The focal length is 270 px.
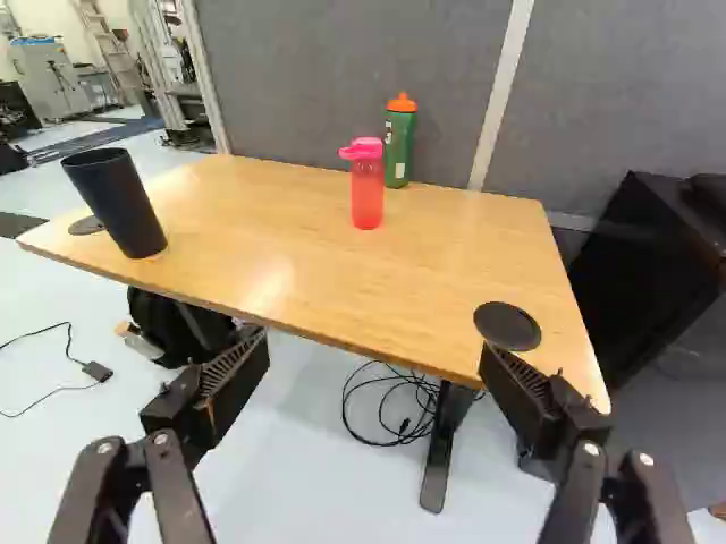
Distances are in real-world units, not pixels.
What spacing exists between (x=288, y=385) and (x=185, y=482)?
102.5 cm

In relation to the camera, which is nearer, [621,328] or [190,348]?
[621,328]

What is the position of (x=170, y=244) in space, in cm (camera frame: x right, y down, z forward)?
(-39.5, -7.7, 52.4)

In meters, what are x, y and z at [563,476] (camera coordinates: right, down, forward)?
(0.067, 0.068, 0.093)

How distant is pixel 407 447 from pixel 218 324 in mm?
788

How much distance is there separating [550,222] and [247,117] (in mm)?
1005

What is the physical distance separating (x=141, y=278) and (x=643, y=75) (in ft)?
3.509

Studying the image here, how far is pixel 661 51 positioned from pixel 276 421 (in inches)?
54.84

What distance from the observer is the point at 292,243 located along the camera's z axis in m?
0.543

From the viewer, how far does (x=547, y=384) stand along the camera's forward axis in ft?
0.423

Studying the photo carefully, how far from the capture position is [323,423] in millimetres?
920

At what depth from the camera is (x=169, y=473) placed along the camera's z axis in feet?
0.296

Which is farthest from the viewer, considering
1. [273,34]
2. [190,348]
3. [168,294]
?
[190,348]

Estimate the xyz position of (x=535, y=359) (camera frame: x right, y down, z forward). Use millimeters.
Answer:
(218, 102, 359)

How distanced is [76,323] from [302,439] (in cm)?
127.1

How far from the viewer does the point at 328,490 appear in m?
0.778

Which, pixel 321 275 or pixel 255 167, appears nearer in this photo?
pixel 321 275

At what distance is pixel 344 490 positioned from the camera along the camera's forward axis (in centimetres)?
77.8

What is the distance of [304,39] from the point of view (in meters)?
0.698

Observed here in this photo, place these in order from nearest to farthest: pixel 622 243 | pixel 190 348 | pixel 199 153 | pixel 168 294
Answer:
pixel 168 294 < pixel 622 243 < pixel 190 348 < pixel 199 153

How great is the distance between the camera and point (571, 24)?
0.540 metres

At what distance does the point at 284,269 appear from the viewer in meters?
0.479

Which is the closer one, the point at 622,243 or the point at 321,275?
the point at 321,275
